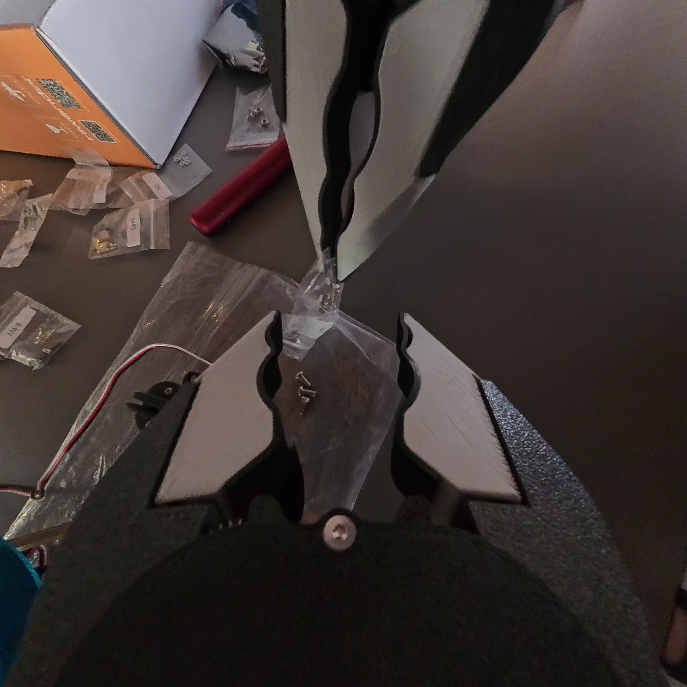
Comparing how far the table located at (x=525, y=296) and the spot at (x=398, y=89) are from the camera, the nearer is the spot at (x=398, y=89).
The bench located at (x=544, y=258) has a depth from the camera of 0.163 m.
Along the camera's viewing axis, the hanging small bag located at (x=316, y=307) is 0.157 m out.
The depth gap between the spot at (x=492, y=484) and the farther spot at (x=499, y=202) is 0.113 m.
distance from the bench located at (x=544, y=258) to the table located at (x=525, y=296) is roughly 0.026 m
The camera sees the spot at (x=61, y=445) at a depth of 0.180 m.
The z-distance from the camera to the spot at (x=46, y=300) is 0.214 m.
